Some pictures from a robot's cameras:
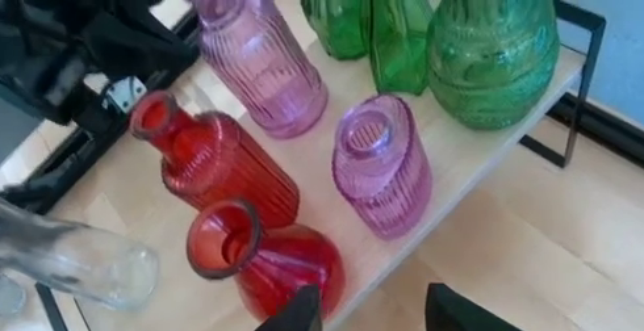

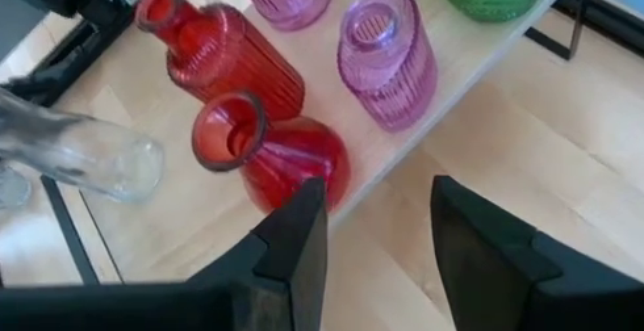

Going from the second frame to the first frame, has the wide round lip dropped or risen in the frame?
dropped
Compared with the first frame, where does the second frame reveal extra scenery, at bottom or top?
bottom
